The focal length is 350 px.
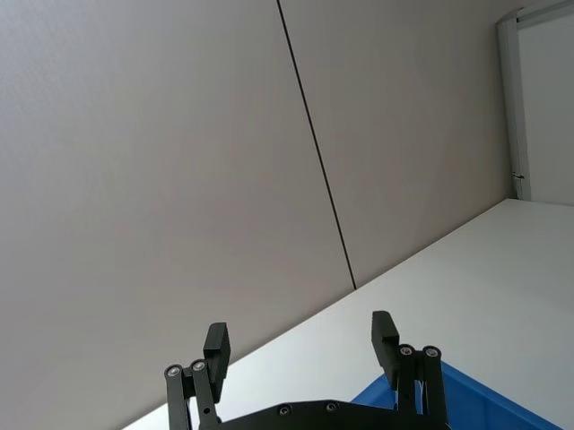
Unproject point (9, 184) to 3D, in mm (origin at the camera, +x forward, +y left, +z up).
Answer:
(372, 297, 27)

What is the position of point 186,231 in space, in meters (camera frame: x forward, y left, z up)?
(0.465, 0.133, -0.029)

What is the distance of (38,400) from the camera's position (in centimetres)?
40.9

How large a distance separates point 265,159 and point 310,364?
0.287m

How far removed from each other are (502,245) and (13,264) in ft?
2.292

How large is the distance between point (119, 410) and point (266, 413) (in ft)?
1.406

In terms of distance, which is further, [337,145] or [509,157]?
[509,157]

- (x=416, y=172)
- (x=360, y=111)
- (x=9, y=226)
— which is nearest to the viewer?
(x=9, y=226)

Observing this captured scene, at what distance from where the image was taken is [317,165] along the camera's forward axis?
54.2 centimetres

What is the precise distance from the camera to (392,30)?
56.5 centimetres

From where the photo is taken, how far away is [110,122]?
16.06 inches

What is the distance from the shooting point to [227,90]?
18.31 inches

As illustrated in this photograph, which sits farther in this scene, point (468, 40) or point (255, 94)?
point (468, 40)

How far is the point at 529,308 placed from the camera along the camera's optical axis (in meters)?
0.449

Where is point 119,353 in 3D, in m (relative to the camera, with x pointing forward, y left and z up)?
(0.445, 0.214, -0.183)

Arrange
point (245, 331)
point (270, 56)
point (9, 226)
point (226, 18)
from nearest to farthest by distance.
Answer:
point (9, 226), point (226, 18), point (270, 56), point (245, 331)

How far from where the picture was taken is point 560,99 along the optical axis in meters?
0.605

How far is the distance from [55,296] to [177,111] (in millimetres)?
260

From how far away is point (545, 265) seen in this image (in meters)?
0.517

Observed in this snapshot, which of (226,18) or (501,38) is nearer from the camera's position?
(226,18)

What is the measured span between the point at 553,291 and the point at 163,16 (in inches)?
23.94

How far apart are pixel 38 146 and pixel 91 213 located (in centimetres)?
8.9

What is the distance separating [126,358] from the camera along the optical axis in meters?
0.449
